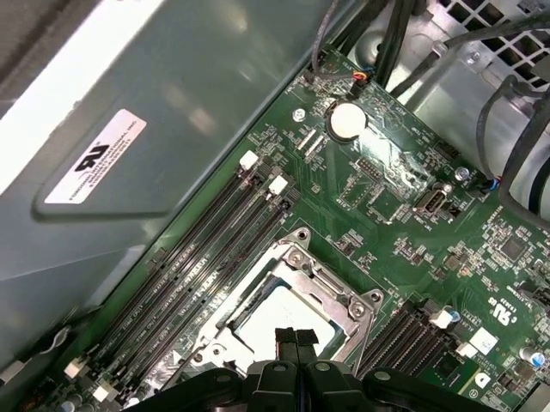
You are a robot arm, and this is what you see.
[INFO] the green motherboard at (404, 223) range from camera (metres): 0.20
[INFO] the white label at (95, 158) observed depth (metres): 0.09
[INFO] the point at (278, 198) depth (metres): 0.19
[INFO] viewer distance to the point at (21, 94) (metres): 0.05
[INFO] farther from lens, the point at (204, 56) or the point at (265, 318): point at (265, 318)
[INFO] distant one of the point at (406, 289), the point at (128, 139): point at (406, 289)
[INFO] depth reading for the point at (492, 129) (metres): 0.21
